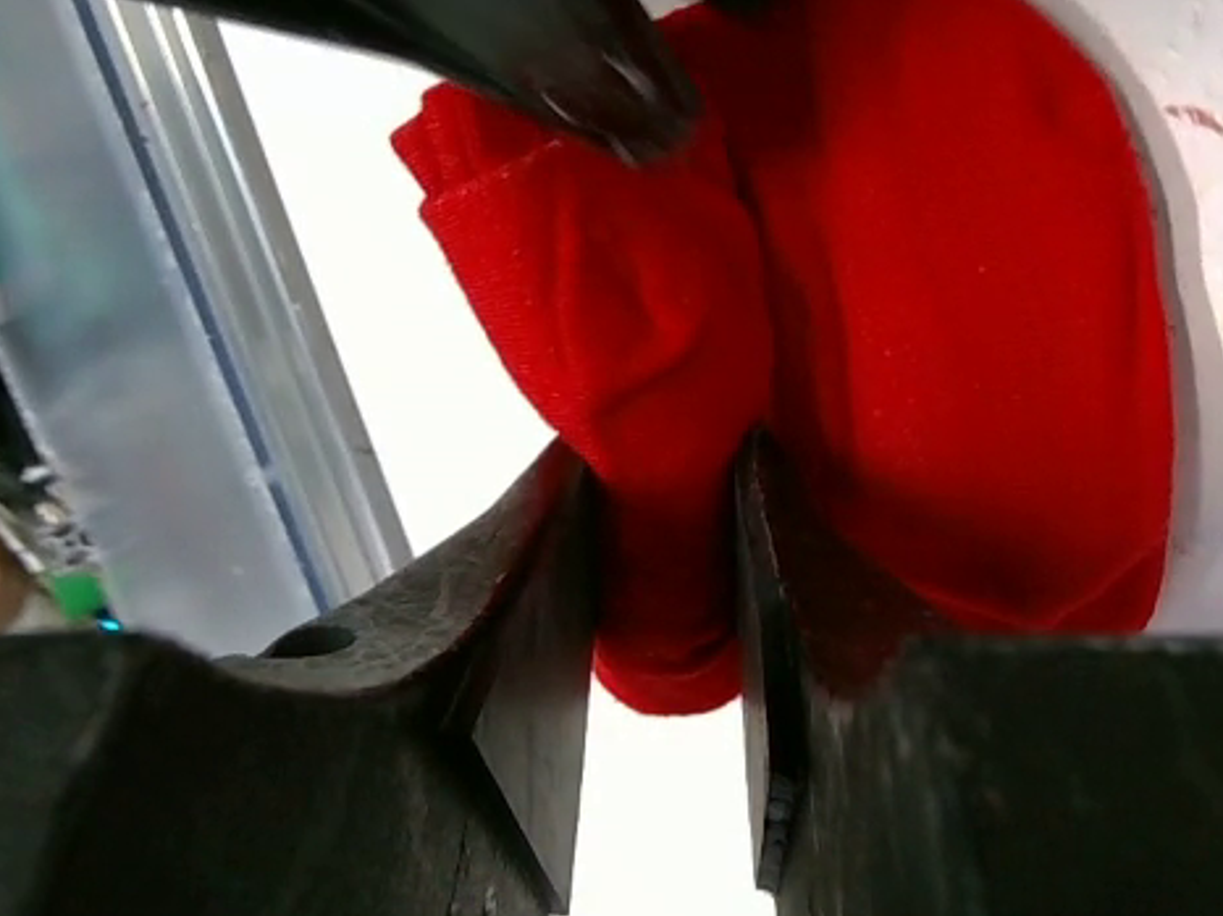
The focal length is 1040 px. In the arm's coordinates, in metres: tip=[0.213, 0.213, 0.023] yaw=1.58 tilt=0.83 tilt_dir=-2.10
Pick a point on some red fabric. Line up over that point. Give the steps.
Red fabric: at (891, 261)
Going straight down, the gripper lands at: (742, 405)
Offset right in the picture ≈ 0.029 m
Offset up in the picture ≈ 0.036 m
Picture right, in the arm's axes = (cos(yaw), sin(yaw)) = (cos(1.58), sin(1.58)) = (-0.009, 1.000)
Picture up, in the arm's axes = (-sin(yaw), cos(yaw)) = (-1.000, -0.009)
Move = offset right × picture right + offset up × picture up = 0.029 × (-0.009, 1.000) + 0.036 × (-1.000, -0.009) = (-0.036, 0.029) m
New position = tip + move = (0.213, 0.213) + (-0.036, 0.029) = (0.177, 0.242) m
Distance to move = √((-0.036)² + 0.029²) = 0.046 m
Lined up already (within 0.02 m)? 0.046 ≥ 0.02, so no
